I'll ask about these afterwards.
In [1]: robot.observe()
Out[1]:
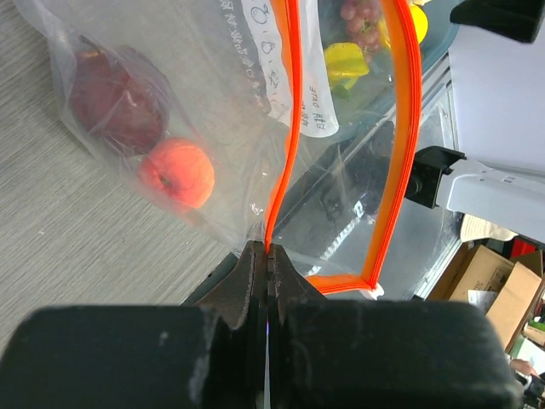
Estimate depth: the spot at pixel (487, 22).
I'd estimate 31.2 cm.

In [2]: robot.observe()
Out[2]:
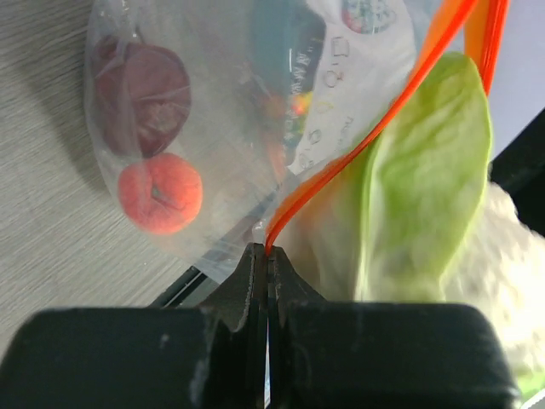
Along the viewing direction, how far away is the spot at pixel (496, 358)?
3.1 cm, roughly.

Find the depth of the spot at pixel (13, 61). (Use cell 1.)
The depth is 25.0 cm.

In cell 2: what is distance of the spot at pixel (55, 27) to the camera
Looks like 22.7 cm.

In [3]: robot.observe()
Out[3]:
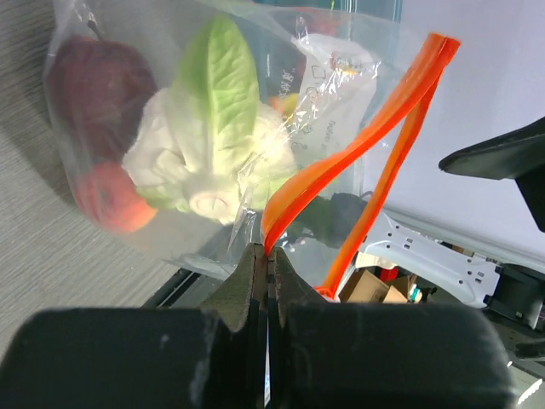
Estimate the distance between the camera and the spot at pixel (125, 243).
I'd estimate 35.4 cm.

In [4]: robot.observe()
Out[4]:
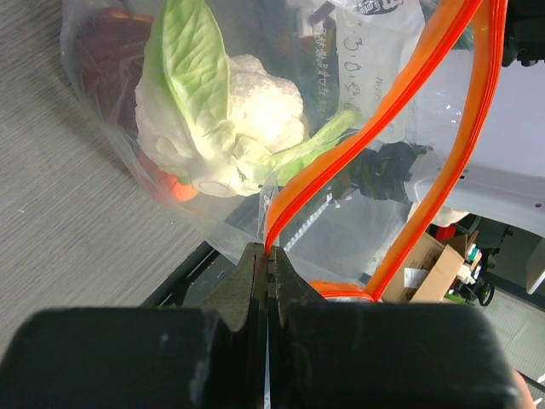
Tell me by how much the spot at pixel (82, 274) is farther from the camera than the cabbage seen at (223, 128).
The spot at pixel (82, 274) is farther by 12.5 cm.

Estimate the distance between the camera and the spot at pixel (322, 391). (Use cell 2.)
That's 2.9 cm.

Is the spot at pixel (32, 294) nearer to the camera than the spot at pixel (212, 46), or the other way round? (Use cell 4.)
It looks like the spot at pixel (212, 46) is nearer.

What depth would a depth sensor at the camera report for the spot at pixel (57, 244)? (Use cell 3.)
About 29.5 cm from the camera.

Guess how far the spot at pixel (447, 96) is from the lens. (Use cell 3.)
Its depth is about 63.4 cm.

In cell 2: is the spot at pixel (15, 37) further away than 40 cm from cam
no

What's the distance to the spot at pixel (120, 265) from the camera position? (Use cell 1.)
Depth: 34.6 cm.

